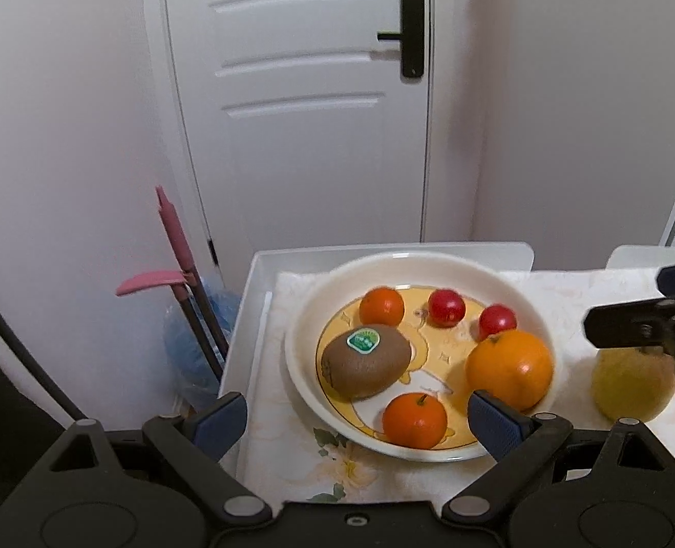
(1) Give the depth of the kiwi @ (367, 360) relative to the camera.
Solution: Roughly 23.4 centimeters.
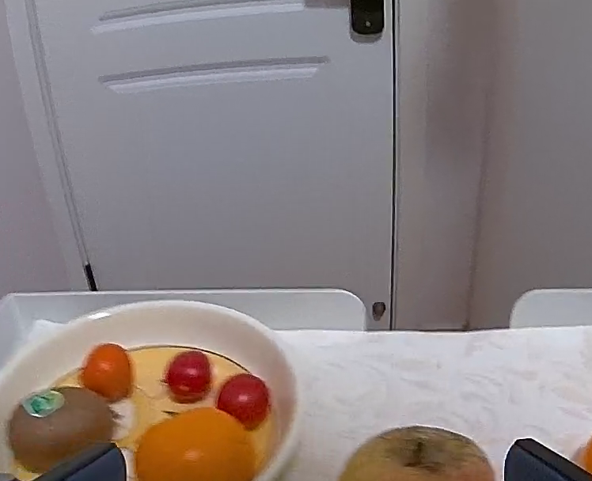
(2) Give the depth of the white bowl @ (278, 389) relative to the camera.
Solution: Roughly 34.2 centimeters.
